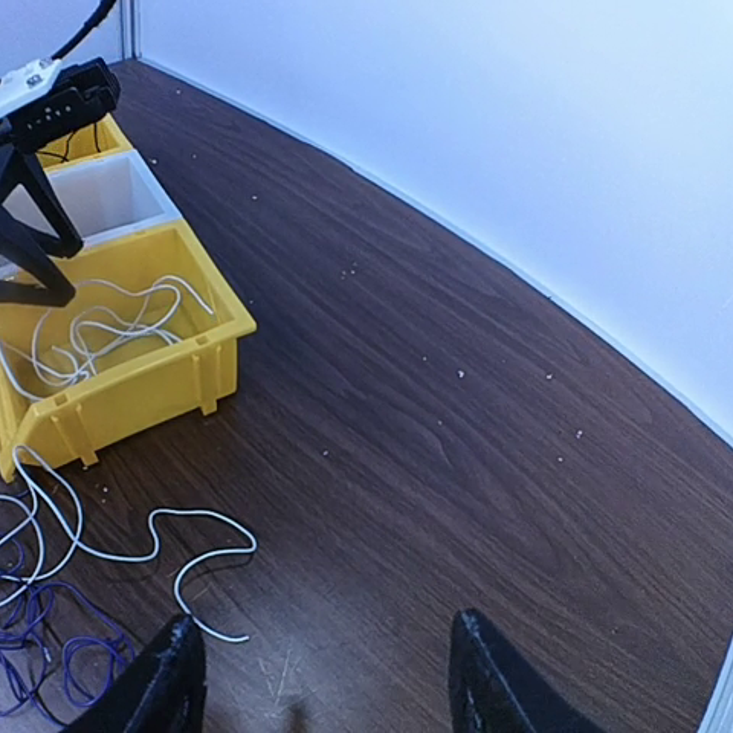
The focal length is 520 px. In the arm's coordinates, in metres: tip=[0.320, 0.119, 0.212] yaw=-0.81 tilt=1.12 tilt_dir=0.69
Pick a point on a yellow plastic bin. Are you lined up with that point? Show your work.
Yellow plastic bin: at (153, 381)
Spot straight below the gripper: (270, 698)
Gap right in the image ~ -0.080 m
Gap up in the image ~ 0.164 m
Image right, in the arm's axes = (cos(yaw), sin(yaw)) = (cos(-0.81), sin(-0.81)) = (0.689, -0.724)
Image up, in the arm's axes = (-sin(yaw), cos(yaw)) = (0.724, 0.689)
Move = gap right * image right + gap up * image up = -0.080 * (0.689, -0.724) + 0.164 * (0.724, 0.689) = (0.064, 0.171) m
Goal = tip + move = (0.320, 0.119) + (0.064, 0.171) = (0.384, 0.290) m
Distance to move = sqrt(0.064**2 + 0.171**2) = 0.183 m
Lined up (within 0.02 m)? 0.183 >= 0.02, so no
